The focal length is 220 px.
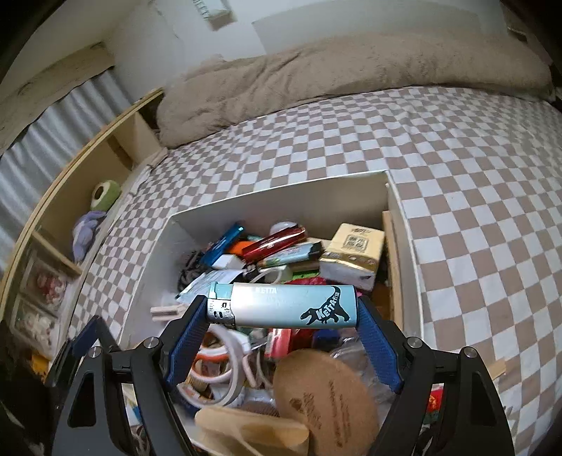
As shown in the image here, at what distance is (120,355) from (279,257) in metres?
0.204

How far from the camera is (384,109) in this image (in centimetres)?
47.2

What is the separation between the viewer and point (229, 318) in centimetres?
10.5

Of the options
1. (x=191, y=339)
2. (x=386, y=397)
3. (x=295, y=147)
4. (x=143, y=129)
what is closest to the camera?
(x=191, y=339)

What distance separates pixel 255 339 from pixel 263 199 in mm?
158

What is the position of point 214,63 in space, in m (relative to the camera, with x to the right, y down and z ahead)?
(-0.313, -0.813, 0.707)

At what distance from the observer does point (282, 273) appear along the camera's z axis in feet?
0.822

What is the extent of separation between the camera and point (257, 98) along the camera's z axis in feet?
2.245

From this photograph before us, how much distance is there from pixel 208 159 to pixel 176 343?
676 millimetres

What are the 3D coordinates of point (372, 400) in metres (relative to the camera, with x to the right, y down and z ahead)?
(0.049, 0.087, 0.087)

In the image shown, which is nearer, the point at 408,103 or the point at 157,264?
the point at 157,264

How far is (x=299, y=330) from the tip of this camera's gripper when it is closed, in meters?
0.061

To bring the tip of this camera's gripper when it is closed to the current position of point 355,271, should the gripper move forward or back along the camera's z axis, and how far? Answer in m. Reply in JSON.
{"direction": "forward", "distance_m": 0.056}

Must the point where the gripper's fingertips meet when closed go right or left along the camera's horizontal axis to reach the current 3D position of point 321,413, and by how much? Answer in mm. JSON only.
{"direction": "right", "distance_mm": 24}

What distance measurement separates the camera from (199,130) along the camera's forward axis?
765 mm

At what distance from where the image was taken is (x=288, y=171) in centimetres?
44.5

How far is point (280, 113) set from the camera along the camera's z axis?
0.676m

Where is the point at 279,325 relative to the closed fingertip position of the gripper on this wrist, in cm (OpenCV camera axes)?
(-0.3, 0.6, -2.5)

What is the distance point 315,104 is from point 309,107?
0.027 metres

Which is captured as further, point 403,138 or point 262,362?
point 403,138

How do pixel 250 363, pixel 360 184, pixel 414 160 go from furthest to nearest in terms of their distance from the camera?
pixel 414 160
pixel 360 184
pixel 250 363

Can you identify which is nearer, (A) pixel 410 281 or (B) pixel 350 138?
(A) pixel 410 281

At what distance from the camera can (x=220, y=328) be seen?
178 mm

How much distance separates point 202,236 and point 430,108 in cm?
65.2

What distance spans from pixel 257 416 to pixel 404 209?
319 millimetres

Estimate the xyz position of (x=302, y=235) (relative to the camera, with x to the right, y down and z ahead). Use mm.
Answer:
(24, -7, 260)

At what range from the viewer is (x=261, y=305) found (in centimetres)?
10.7
